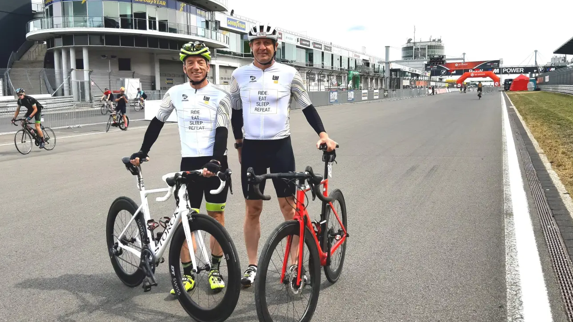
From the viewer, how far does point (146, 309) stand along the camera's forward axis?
3413 mm

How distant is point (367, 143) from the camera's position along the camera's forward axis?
13.0m

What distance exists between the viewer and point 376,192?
23.0 ft

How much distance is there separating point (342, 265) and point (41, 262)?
2683 millimetres

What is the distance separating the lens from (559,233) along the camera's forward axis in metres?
4.91

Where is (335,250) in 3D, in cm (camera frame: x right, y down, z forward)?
(38, 70, 380)

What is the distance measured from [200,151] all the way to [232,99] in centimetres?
51

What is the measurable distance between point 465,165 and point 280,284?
23.1 ft

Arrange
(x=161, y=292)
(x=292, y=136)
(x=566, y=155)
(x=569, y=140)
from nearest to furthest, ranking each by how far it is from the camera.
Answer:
(x=161, y=292) < (x=566, y=155) < (x=569, y=140) < (x=292, y=136)

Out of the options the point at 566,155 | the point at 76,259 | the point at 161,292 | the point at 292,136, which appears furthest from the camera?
the point at 292,136

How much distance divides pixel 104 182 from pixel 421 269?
18.6ft

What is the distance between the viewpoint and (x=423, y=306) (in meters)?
3.40

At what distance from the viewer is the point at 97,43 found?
40.3 meters

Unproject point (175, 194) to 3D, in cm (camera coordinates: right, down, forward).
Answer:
(-75, 22, 327)

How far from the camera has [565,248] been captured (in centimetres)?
447

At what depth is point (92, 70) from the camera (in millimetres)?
28980

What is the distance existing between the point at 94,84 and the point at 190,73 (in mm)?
32112

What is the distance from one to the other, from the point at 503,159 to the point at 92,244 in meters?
8.17

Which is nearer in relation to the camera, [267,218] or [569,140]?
[267,218]

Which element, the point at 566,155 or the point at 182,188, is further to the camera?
the point at 566,155

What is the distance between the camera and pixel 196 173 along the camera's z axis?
3.23 m

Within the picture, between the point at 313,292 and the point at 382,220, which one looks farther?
the point at 382,220

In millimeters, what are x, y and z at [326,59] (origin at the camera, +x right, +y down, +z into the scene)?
(6420, -16265, 77181)
